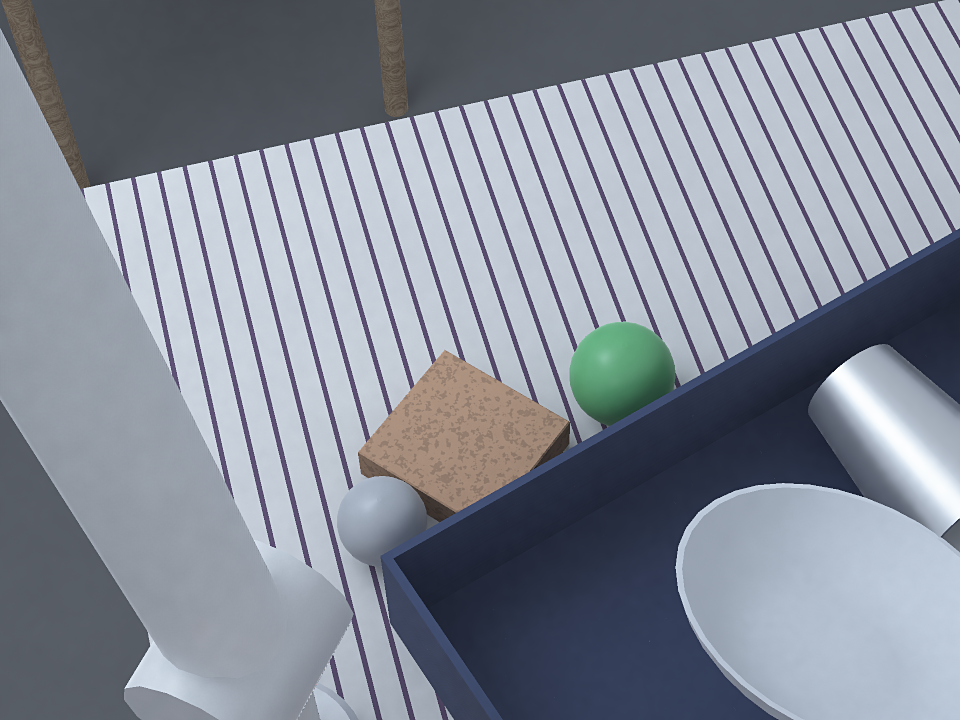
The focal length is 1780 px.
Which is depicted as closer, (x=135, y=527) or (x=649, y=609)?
(x=135, y=527)

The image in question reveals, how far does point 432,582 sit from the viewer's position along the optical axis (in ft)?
2.914

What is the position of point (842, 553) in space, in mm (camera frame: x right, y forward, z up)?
(176, 862, -94)

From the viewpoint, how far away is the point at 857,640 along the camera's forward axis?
32.65 inches

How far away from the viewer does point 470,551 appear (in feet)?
2.908

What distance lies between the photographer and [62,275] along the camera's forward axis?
1.680 feet

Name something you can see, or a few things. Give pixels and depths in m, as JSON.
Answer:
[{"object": "ball", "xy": [379, 517], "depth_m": 0.890}, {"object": "bowl", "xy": [824, 604], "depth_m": 0.844}]

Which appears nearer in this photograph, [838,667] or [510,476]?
[838,667]

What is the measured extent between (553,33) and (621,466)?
1324mm

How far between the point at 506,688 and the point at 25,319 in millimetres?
432

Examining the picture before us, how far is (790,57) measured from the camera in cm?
111.4

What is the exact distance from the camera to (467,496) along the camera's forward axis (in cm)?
91.9

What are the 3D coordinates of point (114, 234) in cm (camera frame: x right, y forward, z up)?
(-21.5, 104.8, 7.4)

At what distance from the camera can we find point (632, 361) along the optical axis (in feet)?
3.037

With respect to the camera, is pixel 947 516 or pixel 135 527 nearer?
pixel 135 527

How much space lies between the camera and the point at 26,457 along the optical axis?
1844 mm

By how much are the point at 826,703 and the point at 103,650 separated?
107.3cm

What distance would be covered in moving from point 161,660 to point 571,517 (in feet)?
0.935
